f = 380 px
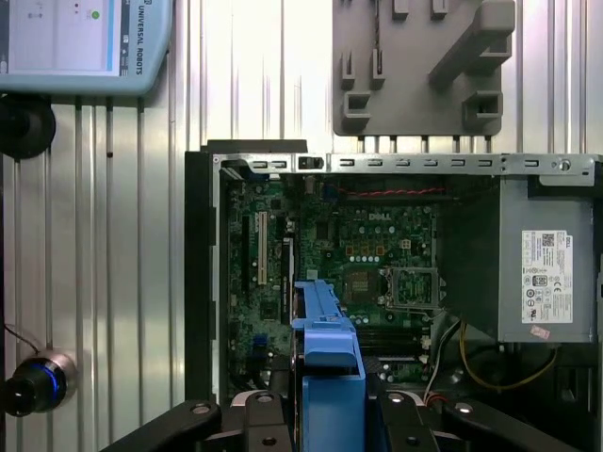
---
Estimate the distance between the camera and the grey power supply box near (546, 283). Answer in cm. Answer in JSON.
{"answer_cm": 30.9}
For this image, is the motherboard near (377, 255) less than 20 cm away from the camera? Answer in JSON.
{"answer": false}
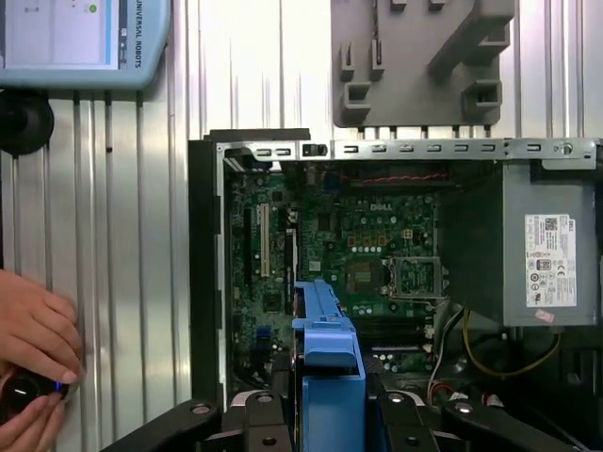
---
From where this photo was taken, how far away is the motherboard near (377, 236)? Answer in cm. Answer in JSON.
{"answer_cm": 45.1}
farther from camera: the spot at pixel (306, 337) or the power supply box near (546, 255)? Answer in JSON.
{"answer": "power supply box near (546, 255)"}
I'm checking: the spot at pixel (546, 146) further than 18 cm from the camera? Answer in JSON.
{"answer": true}
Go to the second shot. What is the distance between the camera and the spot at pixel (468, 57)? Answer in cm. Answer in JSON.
{"answer_cm": 44.9}
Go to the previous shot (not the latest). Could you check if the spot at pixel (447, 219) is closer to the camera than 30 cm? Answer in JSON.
{"answer": false}
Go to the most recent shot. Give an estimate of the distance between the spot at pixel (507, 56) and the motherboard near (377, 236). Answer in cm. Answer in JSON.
{"answer_cm": 28.6}
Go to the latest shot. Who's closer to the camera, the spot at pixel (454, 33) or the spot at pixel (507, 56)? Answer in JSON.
{"answer": "spot at pixel (454, 33)"}
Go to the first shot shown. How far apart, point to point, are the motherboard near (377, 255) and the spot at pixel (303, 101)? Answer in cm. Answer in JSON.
{"answer_cm": 21.3}
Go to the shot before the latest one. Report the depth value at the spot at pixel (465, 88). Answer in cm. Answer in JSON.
{"answer_cm": 46.1}
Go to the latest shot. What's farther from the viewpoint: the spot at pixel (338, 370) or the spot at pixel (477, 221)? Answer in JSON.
{"answer": "spot at pixel (477, 221)"}
